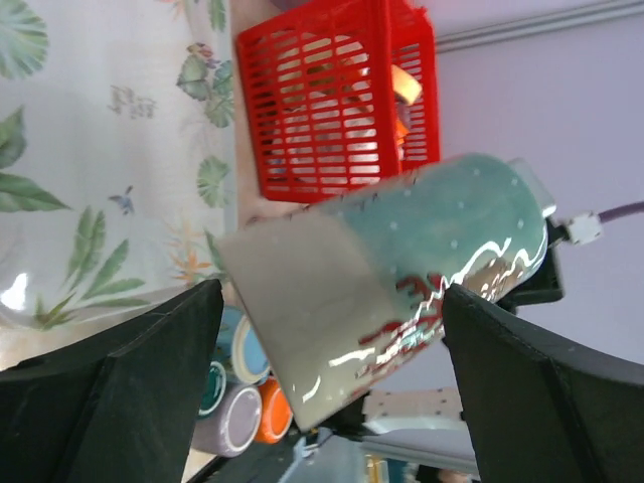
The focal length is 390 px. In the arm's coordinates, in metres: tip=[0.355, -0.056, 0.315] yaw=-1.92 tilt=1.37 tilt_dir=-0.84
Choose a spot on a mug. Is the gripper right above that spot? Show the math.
Mug: at (340, 281)
Spot straight below the gripper: (329, 292)
Gap right in the picture ≈ 0.000 m
Gap up in the picture ≈ 0.004 m
Picture right, in the arm's axes = (cos(yaw), sin(yaw)) = (cos(-1.92), sin(-1.92)) = (-0.342, -0.940)
Picture up, in the arm's axes = (-sin(yaw), cos(yaw)) = (0.940, -0.342)
Move = gap right × picture right + gap up × picture up = 0.000 × (-0.342, -0.940) + 0.004 × (0.940, -0.342) = (0.004, -0.001) m
Goal = tip + move = (0.355, -0.056) + (0.004, -0.001) = (0.359, -0.057) m
Length of the move = √(0.004² + (-0.001)²) = 0.004 m
Lined up (within 0.02 m)? 0.004 < 0.02, so yes
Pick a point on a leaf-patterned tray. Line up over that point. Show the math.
Leaf-patterned tray: at (117, 148)
Spot straight below the gripper: (329, 292)
Gap right in the picture ≈ 0.110 m (as if seen from straight overhead; perspective puts the point's pixel left of the landing spot)
Gap up in the picture ≈ 0.155 m
Picture right, in the arm's axes = (cos(yaw), sin(yaw)) = (cos(-1.92), sin(-1.92)) = (-0.342, -0.940)
Picture up, in the arm's axes = (-sin(yaw), cos(yaw)) = (0.940, -0.342)
Move = gap right × picture right + gap up × picture up = 0.110 × (-0.342, -0.940) + 0.155 × (0.940, -0.342) = (0.108, -0.156) m
Goal = tip + move = (0.355, -0.056) + (0.108, -0.156) = (0.463, -0.212) m
Length of the move = √(0.108² + (-0.156)²) = 0.190 m
Lined up already (within 0.02 m)? 0.190 ≥ 0.02, so no
